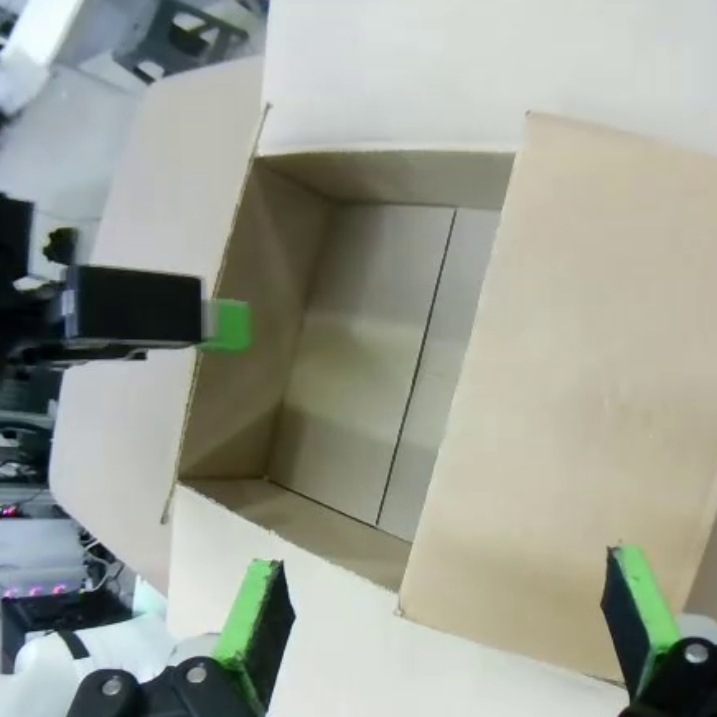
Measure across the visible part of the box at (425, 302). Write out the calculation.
Actual size ≈ 25.3 cm
Edge pixels: (360, 574), (462, 151)
Size in the image = √((462 − 360)² + (574 − 151)²) = 435 px
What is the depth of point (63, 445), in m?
0.71
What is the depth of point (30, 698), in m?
0.48
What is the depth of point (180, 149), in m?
0.63
